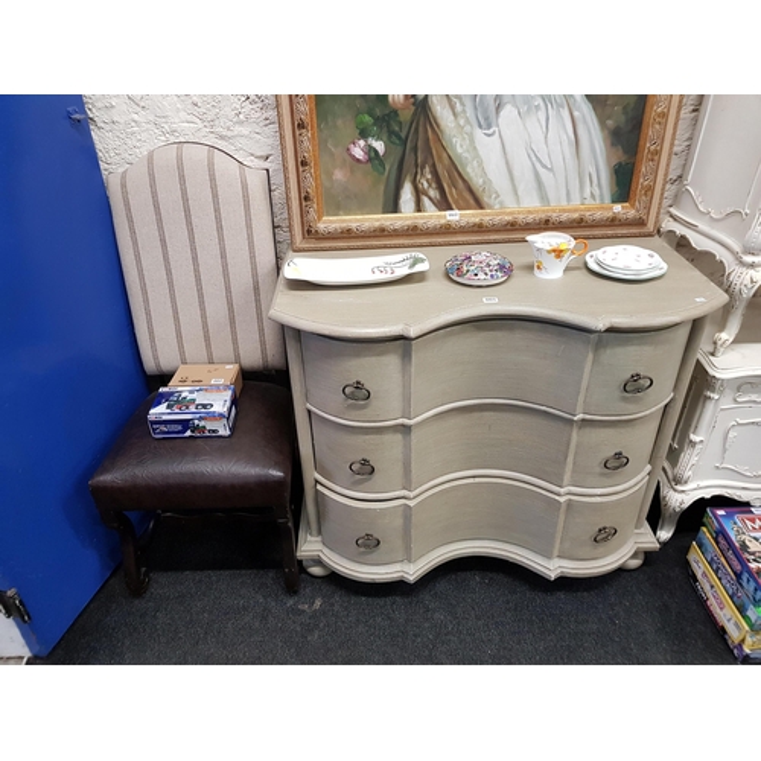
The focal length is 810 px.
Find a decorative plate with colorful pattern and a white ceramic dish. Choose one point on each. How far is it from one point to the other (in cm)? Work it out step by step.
Decorative plate with colorful pattern: at (478, 268), depth ≈ 199.1 cm
White ceramic dish: at (355, 268), depth ≈ 205.3 cm
Difference in the image plane ≈ 30.4 cm
Depth difference = 205.3 - 199.1 = 6.2 cm
Straight-line distance = √(difference in the image plane² + depth difference²) = √(30.4² + 6.2²) = 31.0 cm
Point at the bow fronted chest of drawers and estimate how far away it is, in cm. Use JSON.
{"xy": [489, 411], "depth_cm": 205.5}
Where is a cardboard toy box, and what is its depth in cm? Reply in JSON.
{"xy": [192, 411], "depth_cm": 214.5}
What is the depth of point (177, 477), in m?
2.072
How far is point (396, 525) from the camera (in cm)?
216.6
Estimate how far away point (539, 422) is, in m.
2.034
